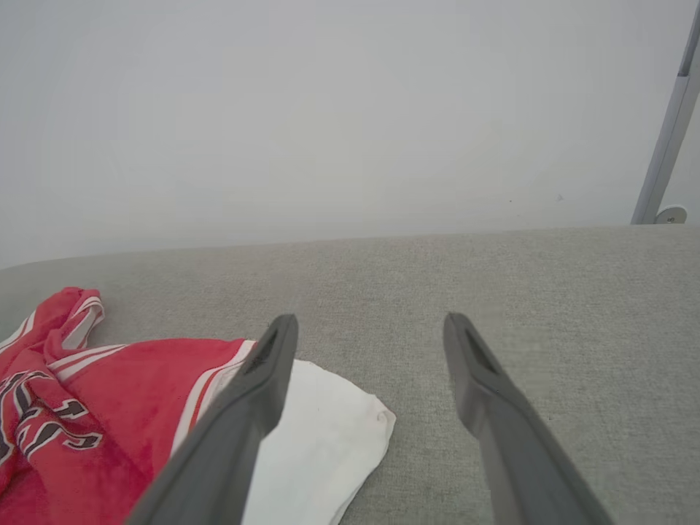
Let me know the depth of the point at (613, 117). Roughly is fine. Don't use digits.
forty-three centimetres

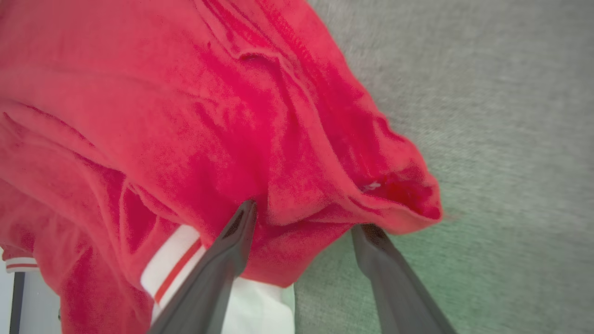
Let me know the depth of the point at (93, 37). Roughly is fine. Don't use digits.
thirteen centimetres

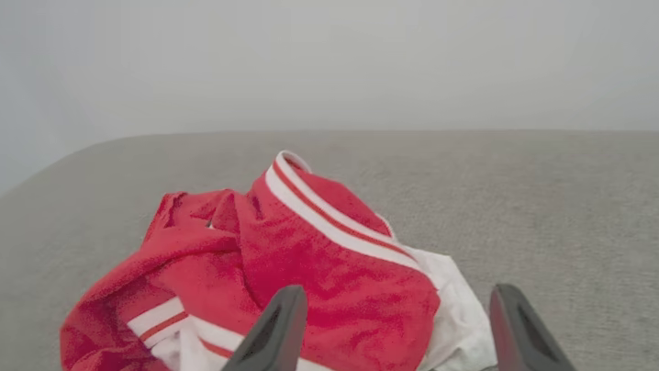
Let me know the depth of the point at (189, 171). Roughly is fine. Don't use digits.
fifty centimetres

